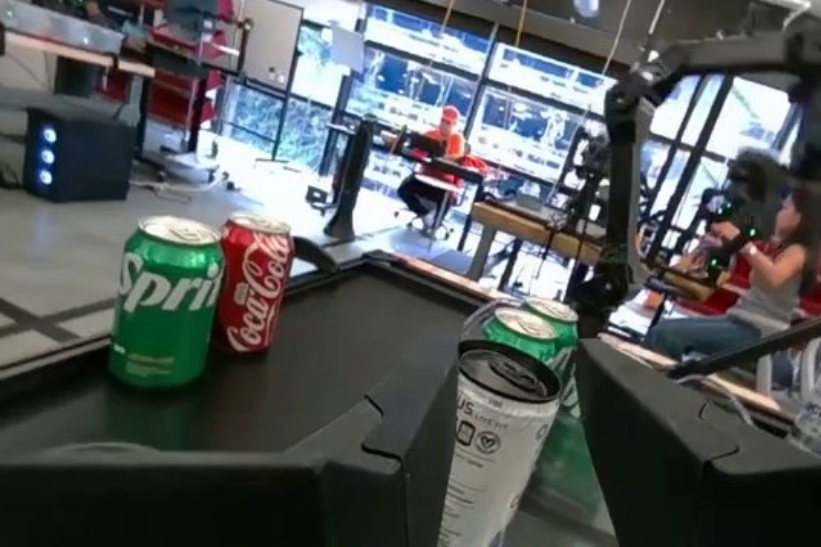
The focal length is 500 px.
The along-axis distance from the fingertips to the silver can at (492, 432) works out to 3.4 inches.
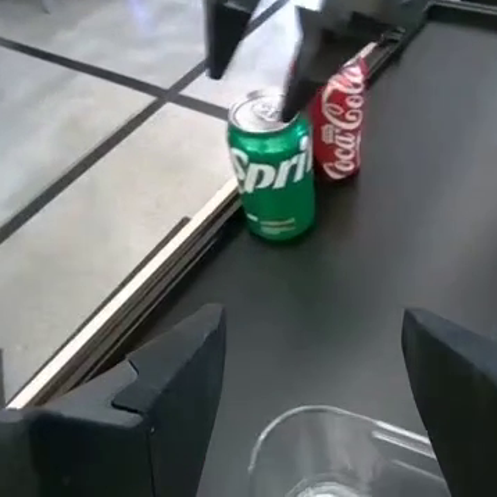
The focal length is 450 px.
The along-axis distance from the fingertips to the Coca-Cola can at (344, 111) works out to 12.9 inches.
